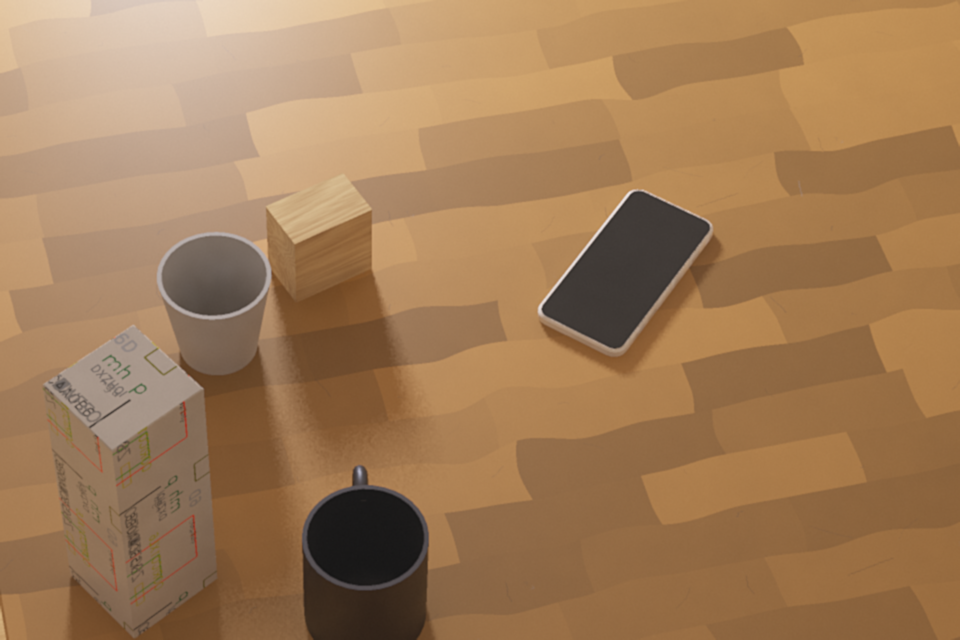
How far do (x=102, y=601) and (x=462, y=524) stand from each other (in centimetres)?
25.0

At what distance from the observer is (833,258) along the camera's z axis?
2006 millimetres

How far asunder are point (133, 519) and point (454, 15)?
24.90 inches

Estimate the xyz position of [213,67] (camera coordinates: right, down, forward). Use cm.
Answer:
(-20.9, -19.8, 210.8)

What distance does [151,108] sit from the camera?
2.078 meters

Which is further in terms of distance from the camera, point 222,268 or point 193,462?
point 222,268

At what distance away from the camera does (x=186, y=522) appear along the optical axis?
68.09 inches

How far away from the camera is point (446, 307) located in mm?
1962

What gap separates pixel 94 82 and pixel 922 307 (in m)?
0.661

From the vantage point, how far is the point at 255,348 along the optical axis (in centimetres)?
192.0

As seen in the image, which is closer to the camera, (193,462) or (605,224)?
(193,462)

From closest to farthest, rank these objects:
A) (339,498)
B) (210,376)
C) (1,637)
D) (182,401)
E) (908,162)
(182,401)
(339,498)
(210,376)
(908,162)
(1,637)

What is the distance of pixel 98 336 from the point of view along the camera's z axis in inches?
76.14

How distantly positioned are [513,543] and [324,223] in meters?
0.274

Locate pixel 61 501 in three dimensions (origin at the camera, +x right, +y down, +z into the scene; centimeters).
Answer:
(-27.0, 11.7, 173.5)

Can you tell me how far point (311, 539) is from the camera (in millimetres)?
1752

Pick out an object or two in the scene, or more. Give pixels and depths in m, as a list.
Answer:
- mug [365, 554]: 1.809 m
- box [133, 479]: 1.649 m

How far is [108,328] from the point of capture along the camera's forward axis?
193.9 cm
